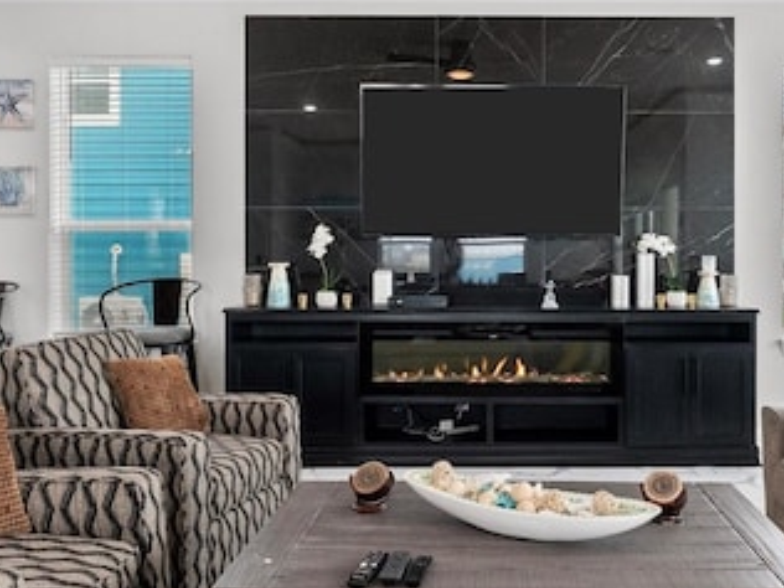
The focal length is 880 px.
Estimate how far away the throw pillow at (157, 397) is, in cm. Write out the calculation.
Edges: (106, 365), (206, 429)
Physical size ~ 44.5 cm
Apparent size = sqrt((206 - 106)**2 + (429 - 365)**2) = 119 px
Depth = focal length * physical size / apparent size = 880 * 44.5 / 119 = 329.1 cm
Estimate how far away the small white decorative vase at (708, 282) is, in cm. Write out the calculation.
Edges: (708, 254), (708, 310)
Physical size ~ 32.1 cm
Apparent size = 310 - 254 = 56 px
Depth = focal length * physical size / apparent size = 880 * 32.1 / 56 = 504.4 cm
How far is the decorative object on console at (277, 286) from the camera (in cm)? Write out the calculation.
Edges: (278, 262), (278, 309)
Physical size ~ 27.6 cm
Apparent size = 309 - 262 = 47 px
Depth = focal length * physical size / apparent size = 880 * 27.6 / 47 = 516.8 cm
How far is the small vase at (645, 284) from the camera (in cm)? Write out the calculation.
Edges: (645, 252), (645, 310)
Physical size ~ 33.6 cm
Apparent size = 310 - 252 = 58 px
Depth = focal length * physical size / apparent size = 880 * 33.6 / 58 = 509.8 cm
